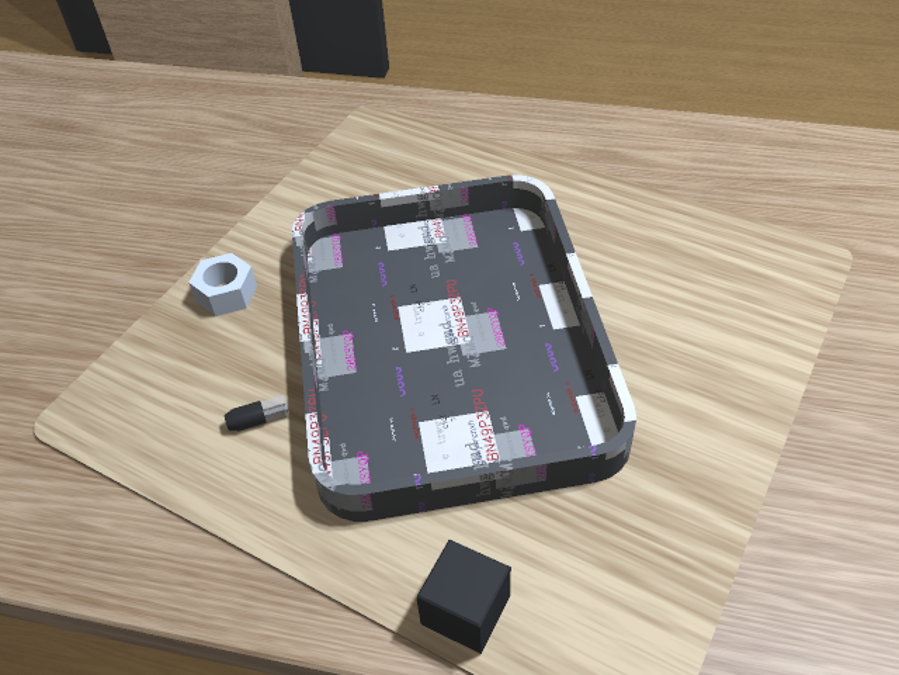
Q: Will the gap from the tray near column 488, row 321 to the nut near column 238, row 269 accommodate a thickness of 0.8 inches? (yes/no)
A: Yes
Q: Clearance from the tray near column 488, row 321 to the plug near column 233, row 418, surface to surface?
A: 0.5 inches
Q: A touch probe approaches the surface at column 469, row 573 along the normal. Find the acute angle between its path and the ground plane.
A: 90 degrees
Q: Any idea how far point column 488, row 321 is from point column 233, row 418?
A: 7.1 inches
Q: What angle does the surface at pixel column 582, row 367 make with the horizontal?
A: 0 degrees
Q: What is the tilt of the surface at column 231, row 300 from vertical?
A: 0 degrees
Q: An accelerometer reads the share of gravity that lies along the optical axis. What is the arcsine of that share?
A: 49 degrees
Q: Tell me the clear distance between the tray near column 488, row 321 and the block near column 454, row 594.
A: 1.5 inches
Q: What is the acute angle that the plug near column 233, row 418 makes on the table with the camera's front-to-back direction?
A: 74 degrees
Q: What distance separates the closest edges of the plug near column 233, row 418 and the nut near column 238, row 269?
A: 3.7 inches
